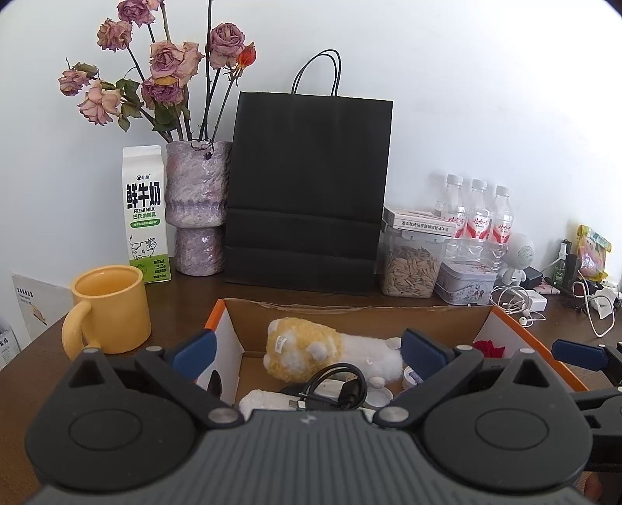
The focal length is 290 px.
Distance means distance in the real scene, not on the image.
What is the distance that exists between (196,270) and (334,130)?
0.337m

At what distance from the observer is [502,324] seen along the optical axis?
28.5cm

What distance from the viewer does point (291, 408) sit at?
184 millimetres

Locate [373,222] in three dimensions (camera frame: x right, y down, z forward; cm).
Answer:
(10.1, -5.9, 45.2)

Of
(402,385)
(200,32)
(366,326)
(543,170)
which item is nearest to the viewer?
(402,385)

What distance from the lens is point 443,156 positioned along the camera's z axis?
519 mm

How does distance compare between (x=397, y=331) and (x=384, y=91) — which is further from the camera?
(x=384, y=91)

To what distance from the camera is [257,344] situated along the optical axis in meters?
0.300

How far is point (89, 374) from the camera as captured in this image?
6.9 centimetres

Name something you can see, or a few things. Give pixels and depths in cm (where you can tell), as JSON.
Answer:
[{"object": "open orange-edged cardboard box", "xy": [350, 311], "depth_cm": 29.3}, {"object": "black cable", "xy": [334, 389]}]

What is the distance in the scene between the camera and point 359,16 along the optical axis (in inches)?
16.89

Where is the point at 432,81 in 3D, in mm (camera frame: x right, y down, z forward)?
(249, -360, 469)

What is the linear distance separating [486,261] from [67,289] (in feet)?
3.660

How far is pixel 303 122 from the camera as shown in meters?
0.421

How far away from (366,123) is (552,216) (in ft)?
1.825

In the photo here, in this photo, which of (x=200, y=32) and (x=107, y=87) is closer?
(x=107, y=87)

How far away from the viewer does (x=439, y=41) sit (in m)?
0.435

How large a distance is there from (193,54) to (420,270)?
0.495m
